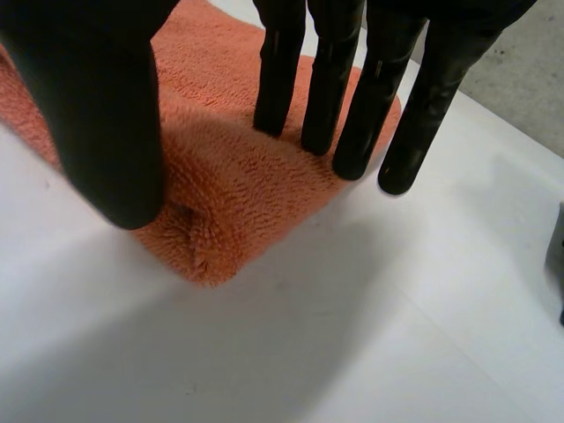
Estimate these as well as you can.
Prompt: Of the two, the surface at (x=151, y=345) and the surface at (x=464, y=345), which is closest to the camera?
Response: the surface at (x=151, y=345)

Prompt: Of the two, the surface at (x=429, y=257) and the surface at (x=22, y=326), which is closest to the camera?
Response: the surface at (x=22, y=326)

Prompt: So how far away from us is the surface at (x=141, y=349) in this picture (centimeters)? A rough figure will do.
Response: 9 cm

Prompt: Which is more close to camera, the surface at (x=534, y=325) or the surface at (x=443, y=90)?
Response: the surface at (x=443, y=90)

Prompt: I'd like to know the distance between the surface at (x=534, y=325) and the surface at (x=429, y=257). Answer in centimeters. A rough figure will do.
Response: 6 cm

Prompt: Distance of the surface at (x=151, y=345) relative to the surface at (x=22, y=326) (centimeters)? A rough figure will do.
Response: 3 cm

